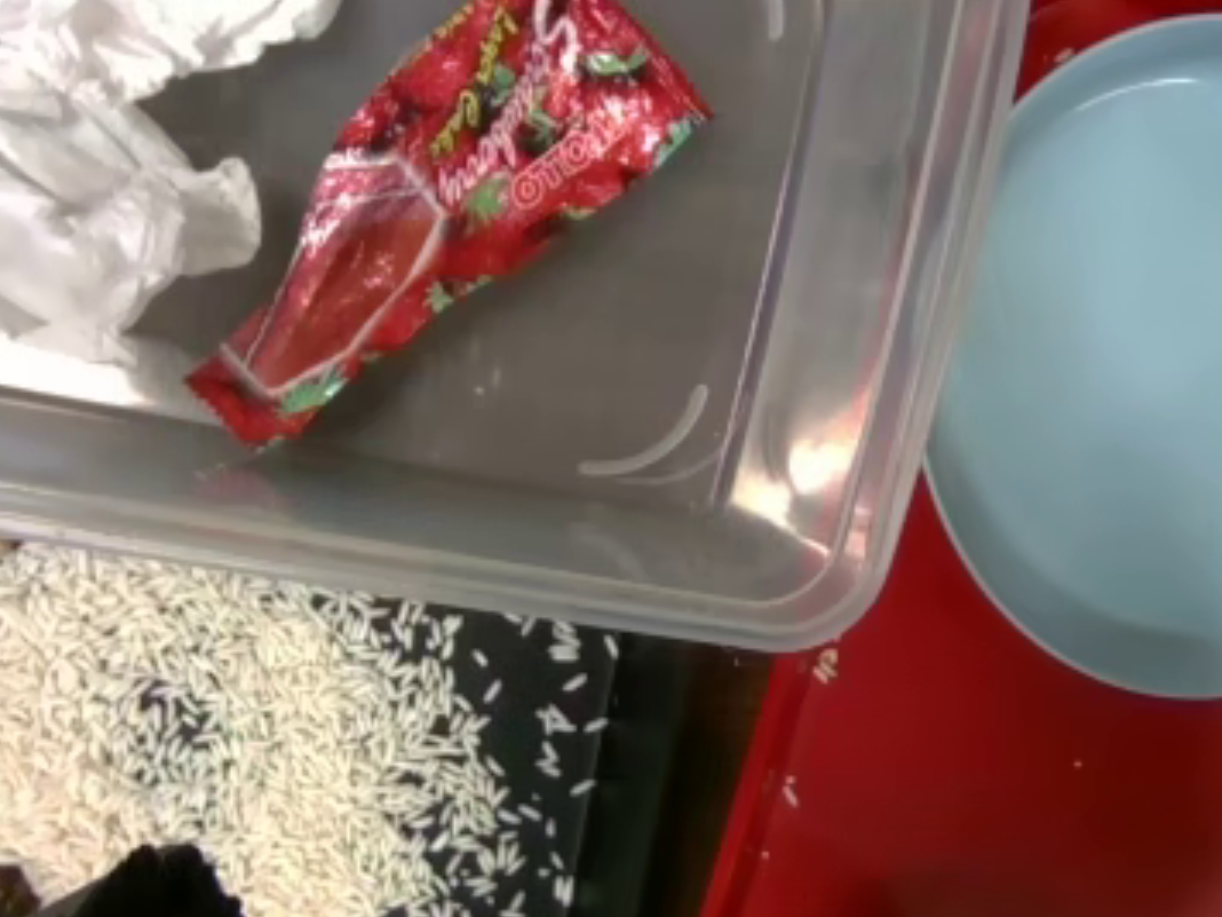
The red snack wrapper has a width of 4.5 cm.
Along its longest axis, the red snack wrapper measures 13.2 cm.
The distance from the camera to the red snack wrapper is 26.3 cm.
